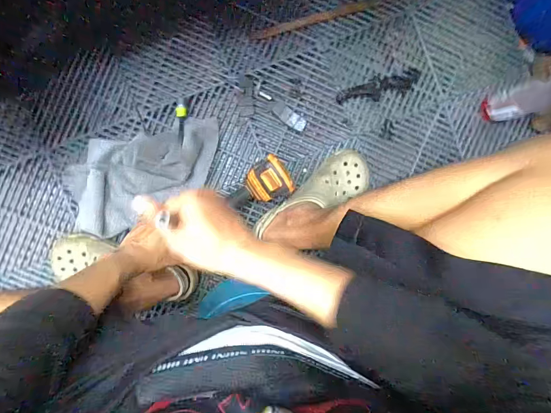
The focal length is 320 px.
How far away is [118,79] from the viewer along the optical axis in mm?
585

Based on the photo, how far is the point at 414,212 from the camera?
0.392 meters

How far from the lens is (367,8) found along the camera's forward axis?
2.065 feet

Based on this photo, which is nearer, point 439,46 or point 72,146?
point 72,146

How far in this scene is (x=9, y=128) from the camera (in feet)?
1.848

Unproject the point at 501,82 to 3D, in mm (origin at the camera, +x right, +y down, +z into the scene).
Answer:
(457, -253, 668)

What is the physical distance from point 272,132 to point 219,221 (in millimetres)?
367

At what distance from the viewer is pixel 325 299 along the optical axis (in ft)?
0.970

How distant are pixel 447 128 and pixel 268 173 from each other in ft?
1.333

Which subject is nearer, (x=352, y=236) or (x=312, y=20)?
(x=352, y=236)

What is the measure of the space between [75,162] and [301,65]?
48.1 cm

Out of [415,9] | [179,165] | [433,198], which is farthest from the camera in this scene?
[415,9]

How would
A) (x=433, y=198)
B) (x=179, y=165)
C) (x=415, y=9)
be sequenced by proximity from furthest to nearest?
1. (x=415, y=9)
2. (x=179, y=165)
3. (x=433, y=198)

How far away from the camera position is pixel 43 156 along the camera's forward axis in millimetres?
583

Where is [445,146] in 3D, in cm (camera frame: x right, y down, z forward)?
(35.2, -12.6, 68.1)

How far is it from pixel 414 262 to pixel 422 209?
0.240 feet

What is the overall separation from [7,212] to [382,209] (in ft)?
2.232

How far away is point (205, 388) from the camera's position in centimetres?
27.0

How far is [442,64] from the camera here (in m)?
0.663

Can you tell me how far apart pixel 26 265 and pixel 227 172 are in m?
0.437

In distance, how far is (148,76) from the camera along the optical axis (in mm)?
593

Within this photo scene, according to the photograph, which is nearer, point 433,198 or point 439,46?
point 433,198

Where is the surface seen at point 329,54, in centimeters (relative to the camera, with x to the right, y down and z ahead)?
(10.6, -30.3, 63.1)
